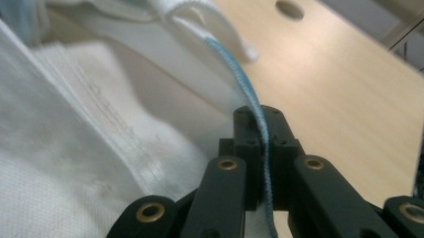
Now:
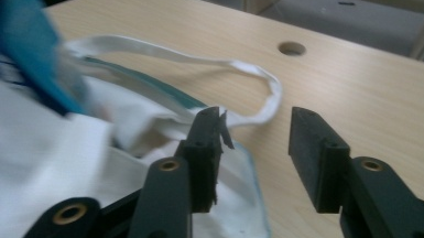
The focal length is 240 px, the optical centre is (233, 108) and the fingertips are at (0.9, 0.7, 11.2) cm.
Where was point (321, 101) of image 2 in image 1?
[306, 74]
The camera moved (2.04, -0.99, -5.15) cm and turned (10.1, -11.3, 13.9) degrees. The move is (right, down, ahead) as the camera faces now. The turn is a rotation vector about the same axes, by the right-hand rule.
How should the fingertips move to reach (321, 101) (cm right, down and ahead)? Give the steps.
Match in image 1: (306, 74)
Lens distortion: small
Without the rotation = (306, 74) rotated by (-10.1, 11.3, -13.9) degrees = (354, 92)
Shift in x = 354 − 321 = 33 px
Pixels from centre = 354 − 233 = 121 px
Depth = (focal length × move right − pixels from centre × move ahead) / shift = (240 × 2.04 − 121 × (-5.15)) / 33 = (489.6 − (-623.15)) / 33 = 1112.75 / 33 = 33.7 cm
Right of the camera = (x − centre x) × depth / focal length = (321 − 233) × 33.7 / 240 = 12.4 cm
Down from the camera = (y − centre y) × depth / focal length = (101 − 108) × 33.7 / 240 = -1.0 cm
Offset = (right, down, depth) − fingertips = (12.4, -1.0, 33.7) − (0.9, 0.7, 11.2) = (11.5, -1.7, 22.5) cm
Would closing now pinch that exact spot? no
